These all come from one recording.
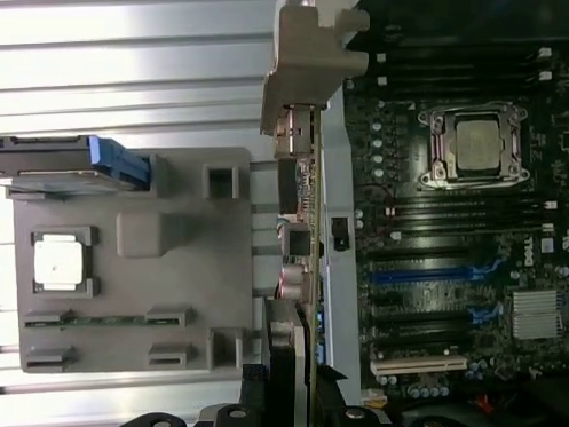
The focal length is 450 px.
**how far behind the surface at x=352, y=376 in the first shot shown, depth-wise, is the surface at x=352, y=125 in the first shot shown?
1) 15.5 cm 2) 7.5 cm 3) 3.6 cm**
1

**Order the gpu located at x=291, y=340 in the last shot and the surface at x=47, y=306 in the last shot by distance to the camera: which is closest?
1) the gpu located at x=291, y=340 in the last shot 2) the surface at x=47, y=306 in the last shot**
1

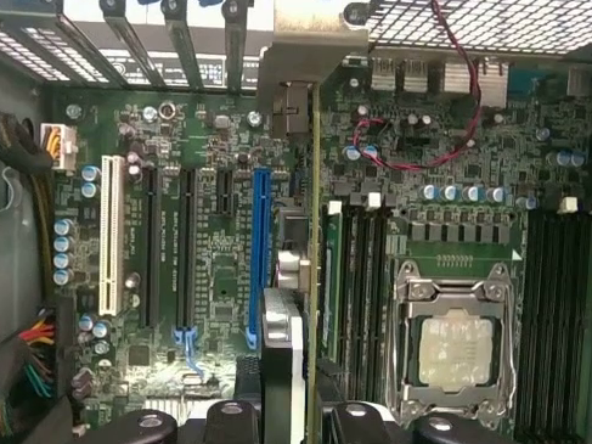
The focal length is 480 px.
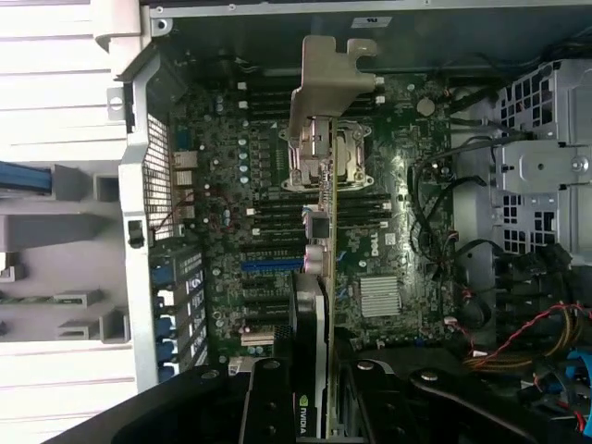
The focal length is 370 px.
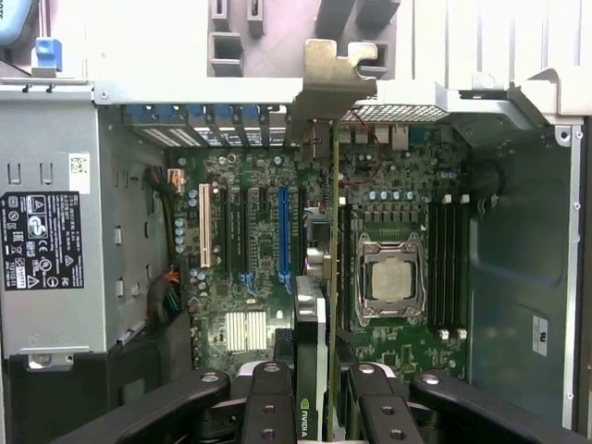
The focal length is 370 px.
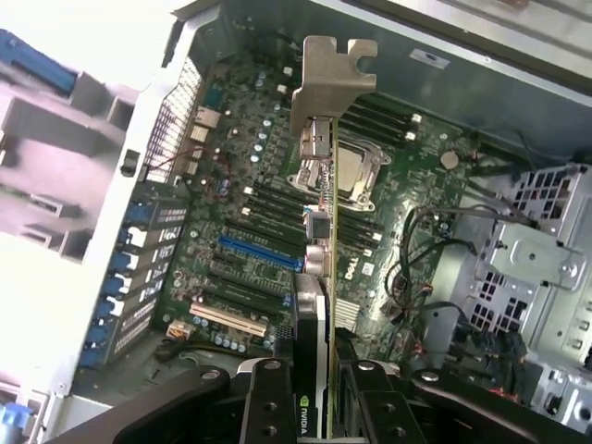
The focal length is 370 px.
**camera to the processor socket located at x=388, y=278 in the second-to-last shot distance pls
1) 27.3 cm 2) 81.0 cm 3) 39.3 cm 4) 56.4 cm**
3

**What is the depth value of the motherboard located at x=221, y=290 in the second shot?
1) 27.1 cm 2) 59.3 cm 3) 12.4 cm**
1

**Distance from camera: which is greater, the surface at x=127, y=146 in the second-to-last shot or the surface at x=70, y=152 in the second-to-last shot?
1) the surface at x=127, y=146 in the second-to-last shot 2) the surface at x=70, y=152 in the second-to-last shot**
1

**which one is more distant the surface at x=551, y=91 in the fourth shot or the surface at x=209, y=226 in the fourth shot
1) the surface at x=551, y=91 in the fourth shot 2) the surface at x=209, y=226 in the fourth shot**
2

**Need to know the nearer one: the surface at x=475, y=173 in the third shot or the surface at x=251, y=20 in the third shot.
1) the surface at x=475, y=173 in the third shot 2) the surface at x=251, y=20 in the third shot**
2

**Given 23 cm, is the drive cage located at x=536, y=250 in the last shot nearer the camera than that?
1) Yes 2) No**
2

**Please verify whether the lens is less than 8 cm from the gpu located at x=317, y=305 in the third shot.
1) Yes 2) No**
2

